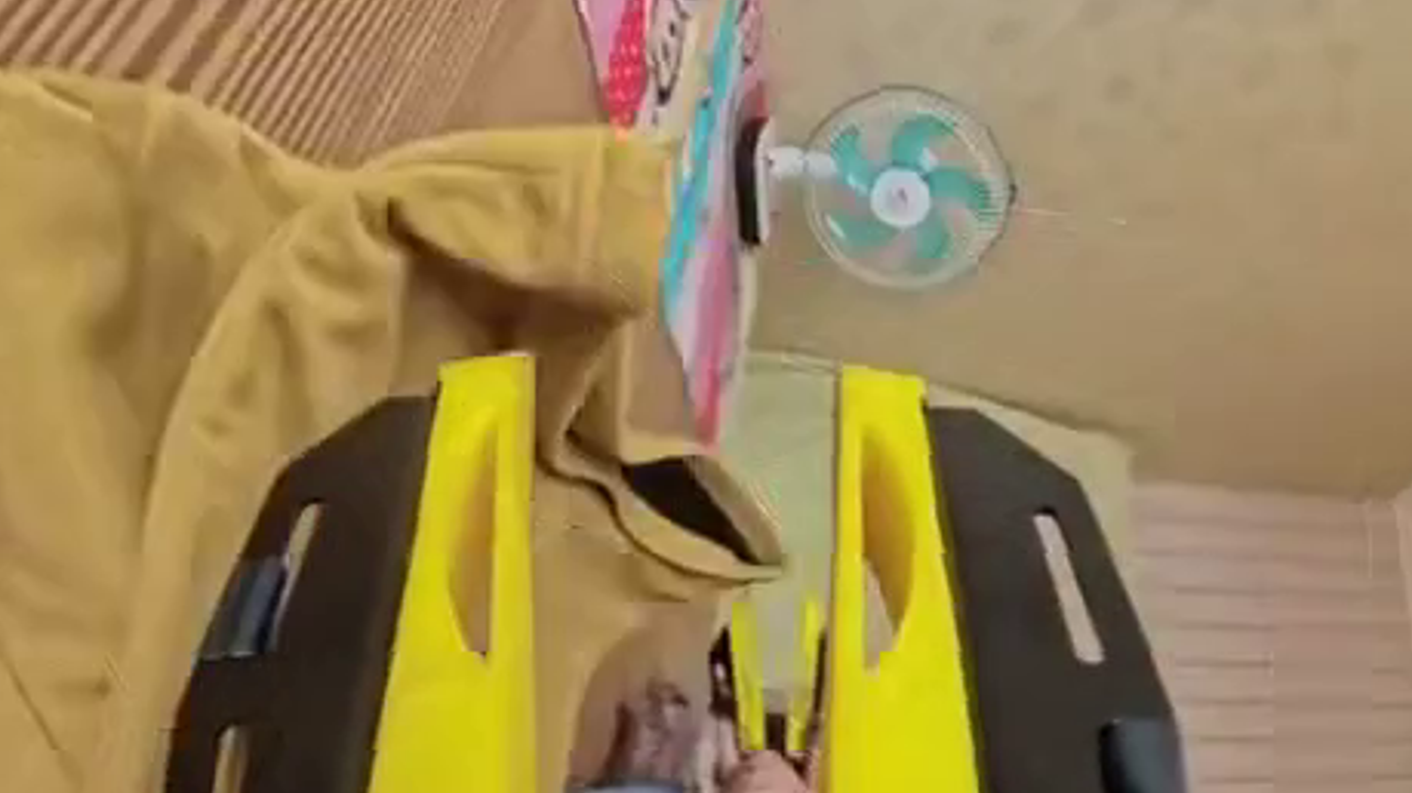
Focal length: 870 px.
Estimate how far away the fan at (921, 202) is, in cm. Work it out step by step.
True size ≈ 36.8 cm
Endpoints: (826, 129), (984, 251)
Apparent size = sqrt((984 - 826)^2 + (251 - 129)^2) = 200 px
Depth = focal length * true size / apparent size = 870 * 36.8 / 200 = 160.1 cm
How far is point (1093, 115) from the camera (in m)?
1.594
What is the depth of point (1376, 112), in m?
1.394
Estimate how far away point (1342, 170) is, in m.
1.548
